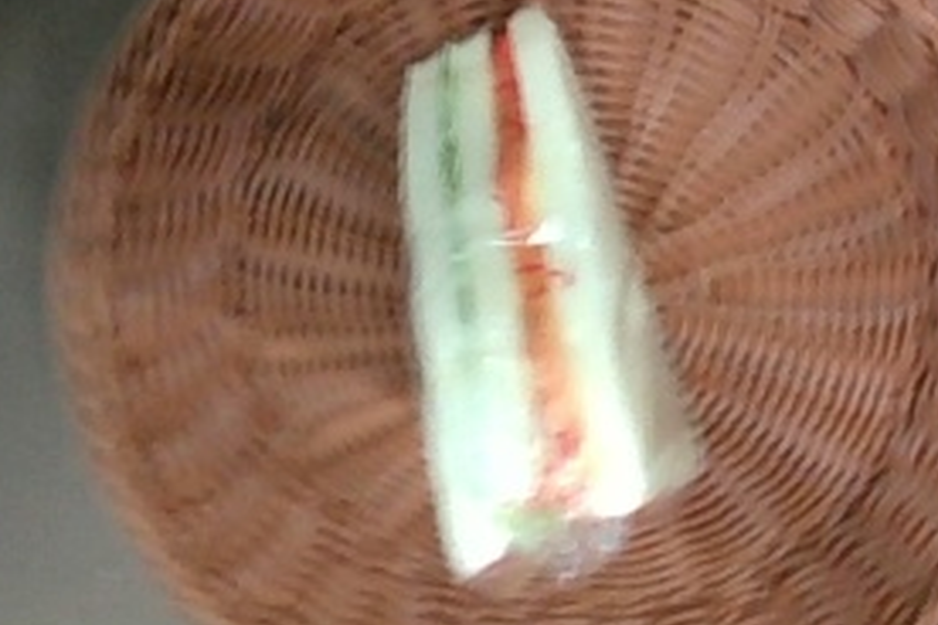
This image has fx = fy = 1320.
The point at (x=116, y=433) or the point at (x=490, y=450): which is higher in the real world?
the point at (x=490, y=450)
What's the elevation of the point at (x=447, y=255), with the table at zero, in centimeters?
8.7 cm
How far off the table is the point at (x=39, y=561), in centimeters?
0.0 cm
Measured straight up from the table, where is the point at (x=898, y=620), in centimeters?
4.7 cm
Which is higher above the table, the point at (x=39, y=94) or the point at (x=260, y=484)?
the point at (x=260, y=484)
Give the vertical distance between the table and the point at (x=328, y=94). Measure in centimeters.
1.5 cm
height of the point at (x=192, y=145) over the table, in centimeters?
3.1 cm
